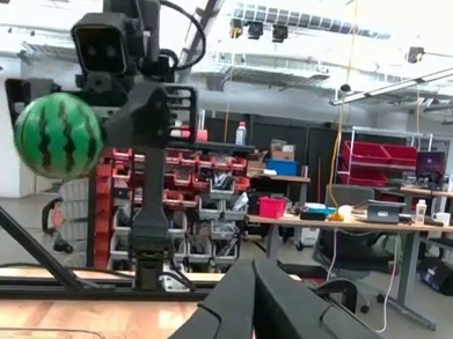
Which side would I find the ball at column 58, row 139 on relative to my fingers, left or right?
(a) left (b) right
a
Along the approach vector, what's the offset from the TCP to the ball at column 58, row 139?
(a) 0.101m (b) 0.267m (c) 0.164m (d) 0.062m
c
